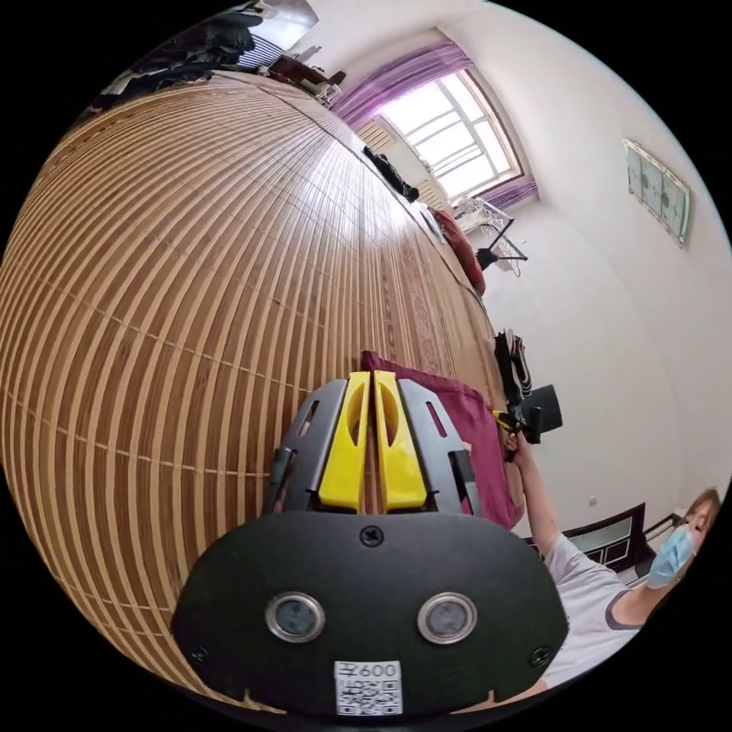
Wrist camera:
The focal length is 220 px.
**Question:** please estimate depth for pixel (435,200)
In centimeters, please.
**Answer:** Roughly 426.2 centimeters.

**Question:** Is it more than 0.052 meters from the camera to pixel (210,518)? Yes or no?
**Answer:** yes

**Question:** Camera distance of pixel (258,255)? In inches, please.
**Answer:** Roughly 9.0 inches.

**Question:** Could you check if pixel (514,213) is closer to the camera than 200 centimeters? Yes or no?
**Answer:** no

